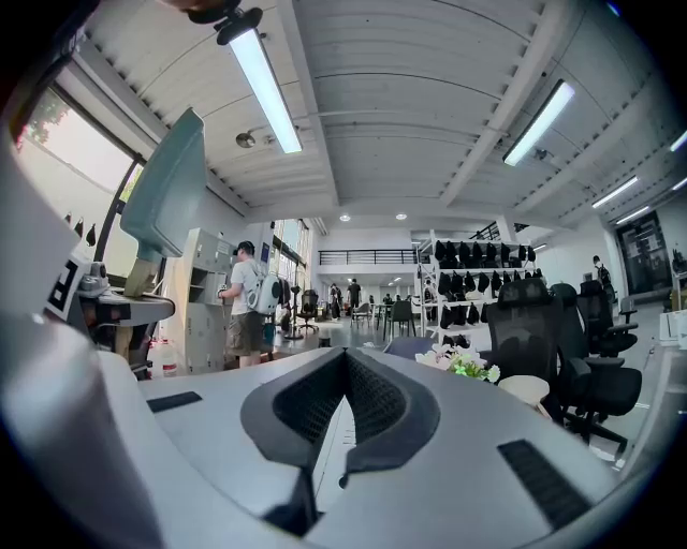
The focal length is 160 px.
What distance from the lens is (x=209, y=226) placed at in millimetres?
2185

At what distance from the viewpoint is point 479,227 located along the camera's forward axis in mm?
5225

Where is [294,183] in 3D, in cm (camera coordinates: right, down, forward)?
(-83.5, -140.9, 245.0)

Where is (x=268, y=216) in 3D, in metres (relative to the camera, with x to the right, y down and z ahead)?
(-1.522, -1.054, 2.988)

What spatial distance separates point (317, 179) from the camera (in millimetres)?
2381

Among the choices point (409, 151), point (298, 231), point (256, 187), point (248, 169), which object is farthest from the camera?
point (298, 231)

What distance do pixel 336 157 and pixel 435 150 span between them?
131.7 cm

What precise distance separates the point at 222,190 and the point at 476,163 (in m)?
3.856

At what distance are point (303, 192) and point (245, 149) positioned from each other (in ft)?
3.970

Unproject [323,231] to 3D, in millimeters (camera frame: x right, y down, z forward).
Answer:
(-716, -1264, 5328)

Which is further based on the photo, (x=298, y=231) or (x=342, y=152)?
(x=298, y=231)

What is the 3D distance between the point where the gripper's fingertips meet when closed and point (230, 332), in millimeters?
1939

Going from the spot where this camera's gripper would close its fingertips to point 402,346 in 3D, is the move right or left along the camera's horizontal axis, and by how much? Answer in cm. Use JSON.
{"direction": "right", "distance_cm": 39.0}

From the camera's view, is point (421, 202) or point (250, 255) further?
point (421, 202)

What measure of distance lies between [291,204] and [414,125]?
2.390 meters

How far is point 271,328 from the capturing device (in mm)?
2974

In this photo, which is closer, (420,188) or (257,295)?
(257,295)

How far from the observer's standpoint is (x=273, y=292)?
1.631 meters

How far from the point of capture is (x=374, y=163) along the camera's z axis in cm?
202.9

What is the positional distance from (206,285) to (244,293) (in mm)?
765

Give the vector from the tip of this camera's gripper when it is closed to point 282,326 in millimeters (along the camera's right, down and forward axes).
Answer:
(-1581, 1430, 3758)

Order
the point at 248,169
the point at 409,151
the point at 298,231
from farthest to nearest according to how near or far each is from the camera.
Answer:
the point at 298,231, the point at 248,169, the point at 409,151

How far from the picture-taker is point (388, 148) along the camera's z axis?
1757mm

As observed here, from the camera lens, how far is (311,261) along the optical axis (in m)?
5.087

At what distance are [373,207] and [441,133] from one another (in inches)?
62.21

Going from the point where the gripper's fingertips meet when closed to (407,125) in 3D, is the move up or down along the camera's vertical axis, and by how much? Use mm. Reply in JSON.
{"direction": "up", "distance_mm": 1662}

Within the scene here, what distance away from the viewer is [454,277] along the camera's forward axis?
1803 millimetres
